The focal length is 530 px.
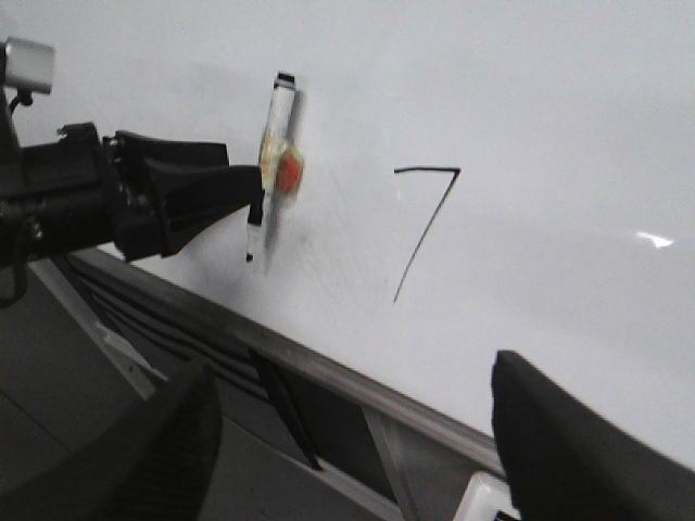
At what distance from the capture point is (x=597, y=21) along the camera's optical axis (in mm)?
278

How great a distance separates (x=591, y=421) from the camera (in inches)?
3.36

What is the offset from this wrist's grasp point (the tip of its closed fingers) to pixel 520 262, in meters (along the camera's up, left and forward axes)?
(0.024, -0.097, 0.190)

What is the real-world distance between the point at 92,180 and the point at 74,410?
114.4cm

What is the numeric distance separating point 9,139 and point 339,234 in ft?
0.664

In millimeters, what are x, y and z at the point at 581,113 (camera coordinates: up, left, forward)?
(72, -122, 284)

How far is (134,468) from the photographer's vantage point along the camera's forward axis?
7.3 cm

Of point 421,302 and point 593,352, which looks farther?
point 421,302

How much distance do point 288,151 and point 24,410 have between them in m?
1.085

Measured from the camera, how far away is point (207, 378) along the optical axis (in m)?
0.102

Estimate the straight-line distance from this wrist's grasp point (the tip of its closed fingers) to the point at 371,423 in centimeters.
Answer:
42.6

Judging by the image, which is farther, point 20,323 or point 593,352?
point 20,323

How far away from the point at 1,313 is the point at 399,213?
100.4 centimetres

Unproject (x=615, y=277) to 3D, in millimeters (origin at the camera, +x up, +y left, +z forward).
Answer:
(-15, -138, 280)

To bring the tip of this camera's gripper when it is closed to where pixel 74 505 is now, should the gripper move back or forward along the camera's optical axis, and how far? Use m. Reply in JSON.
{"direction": "back", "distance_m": 0.053}

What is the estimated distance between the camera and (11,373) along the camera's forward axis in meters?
1.098

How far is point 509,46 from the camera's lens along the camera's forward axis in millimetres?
303

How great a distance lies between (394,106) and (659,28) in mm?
150

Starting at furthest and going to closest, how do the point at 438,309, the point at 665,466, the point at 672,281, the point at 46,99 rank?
the point at 46,99
the point at 438,309
the point at 672,281
the point at 665,466

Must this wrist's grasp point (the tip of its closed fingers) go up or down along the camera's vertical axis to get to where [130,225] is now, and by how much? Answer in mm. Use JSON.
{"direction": "up", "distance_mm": 44}

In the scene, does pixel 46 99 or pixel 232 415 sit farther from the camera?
pixel 232 415

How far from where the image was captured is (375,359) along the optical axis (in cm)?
36.9

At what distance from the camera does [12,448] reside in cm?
114.9

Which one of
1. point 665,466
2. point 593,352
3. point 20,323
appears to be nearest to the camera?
point 665,466

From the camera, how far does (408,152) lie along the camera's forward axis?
344 mm

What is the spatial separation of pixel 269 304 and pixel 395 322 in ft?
0.379

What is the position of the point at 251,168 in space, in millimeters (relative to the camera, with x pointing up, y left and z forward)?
(50, 63, 332)
